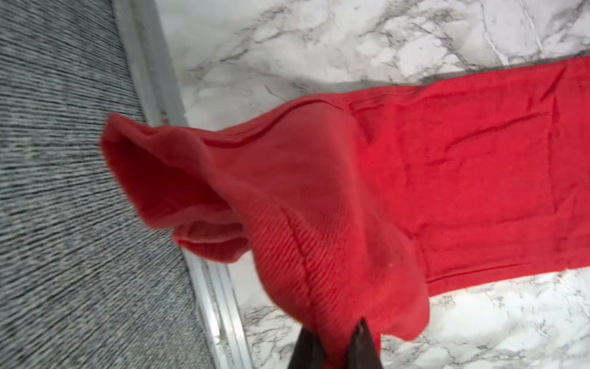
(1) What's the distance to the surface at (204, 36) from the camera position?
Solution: 304mm
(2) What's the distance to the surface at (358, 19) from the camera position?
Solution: 301mm
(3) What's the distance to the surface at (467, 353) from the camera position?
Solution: 356mm
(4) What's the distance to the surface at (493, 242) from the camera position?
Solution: 327mm
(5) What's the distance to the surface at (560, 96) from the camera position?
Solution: 300mm
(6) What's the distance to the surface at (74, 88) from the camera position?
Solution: 271mm
